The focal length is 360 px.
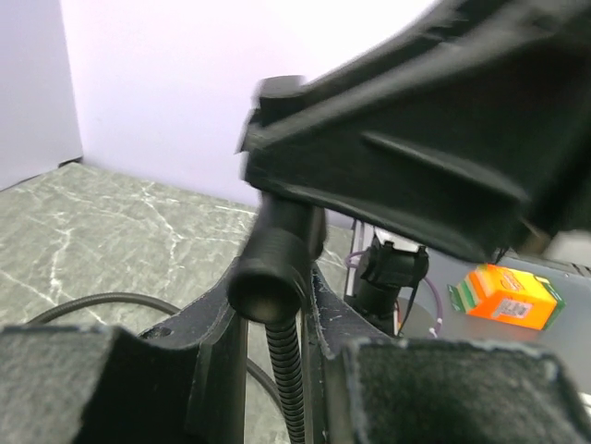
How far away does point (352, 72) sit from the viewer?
0.372 ft

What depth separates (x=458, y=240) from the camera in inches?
4.28

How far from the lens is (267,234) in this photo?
0.099 m

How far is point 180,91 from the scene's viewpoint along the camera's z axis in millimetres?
789

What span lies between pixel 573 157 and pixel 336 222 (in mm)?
745

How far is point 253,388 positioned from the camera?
0.448 m

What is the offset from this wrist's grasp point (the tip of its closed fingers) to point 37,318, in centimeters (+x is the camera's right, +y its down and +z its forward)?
(-34.1, 11.0, 33.4)

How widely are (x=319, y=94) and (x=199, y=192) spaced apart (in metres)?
0.840

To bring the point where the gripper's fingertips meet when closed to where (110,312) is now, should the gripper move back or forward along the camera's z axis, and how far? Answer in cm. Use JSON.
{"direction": "forward", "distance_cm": 36.4}

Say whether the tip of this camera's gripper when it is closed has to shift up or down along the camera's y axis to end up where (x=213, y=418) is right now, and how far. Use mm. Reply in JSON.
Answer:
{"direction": "down", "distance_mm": 25}

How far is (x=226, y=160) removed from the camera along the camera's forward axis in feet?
2.776

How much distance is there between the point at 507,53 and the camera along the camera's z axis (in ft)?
0.287

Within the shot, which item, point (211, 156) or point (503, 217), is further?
point (211, 156)

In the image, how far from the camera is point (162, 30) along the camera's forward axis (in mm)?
735

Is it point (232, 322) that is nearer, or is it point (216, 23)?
point (232, 322)

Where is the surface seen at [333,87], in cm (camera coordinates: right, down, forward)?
(1.1, -3.9, 10.4)

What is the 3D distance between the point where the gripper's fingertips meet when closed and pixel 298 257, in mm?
53

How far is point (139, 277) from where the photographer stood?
58.1 centimetres

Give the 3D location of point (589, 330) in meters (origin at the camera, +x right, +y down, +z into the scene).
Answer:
(0.532, 0.191, 0.644)

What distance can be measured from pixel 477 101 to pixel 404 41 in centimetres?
3.9

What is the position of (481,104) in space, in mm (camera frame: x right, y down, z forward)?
(50, -32, 96)

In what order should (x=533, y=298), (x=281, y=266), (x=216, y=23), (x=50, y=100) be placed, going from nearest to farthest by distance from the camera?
1. (x=281, y=266)
2. (x=533, y=298)
3. (x=216, y=23)
4. (x=50, y=100)

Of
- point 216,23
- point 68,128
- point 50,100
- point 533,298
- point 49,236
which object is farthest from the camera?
point 68,128

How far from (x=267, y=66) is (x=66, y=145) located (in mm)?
540

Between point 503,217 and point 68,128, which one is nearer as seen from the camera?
point 503,217

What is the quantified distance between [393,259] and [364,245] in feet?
0.871

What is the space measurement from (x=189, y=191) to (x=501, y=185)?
81.7 cm
